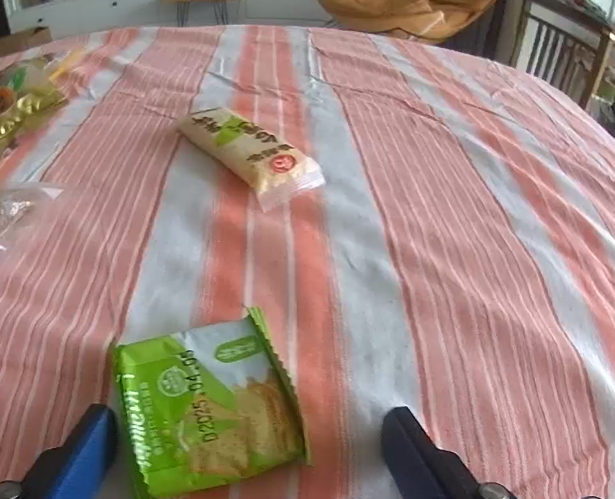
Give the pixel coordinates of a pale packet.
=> (250, 154)
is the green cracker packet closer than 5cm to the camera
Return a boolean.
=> false
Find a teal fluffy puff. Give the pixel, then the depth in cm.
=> not in this picture
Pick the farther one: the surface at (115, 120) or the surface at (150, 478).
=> surface at (115, 120)
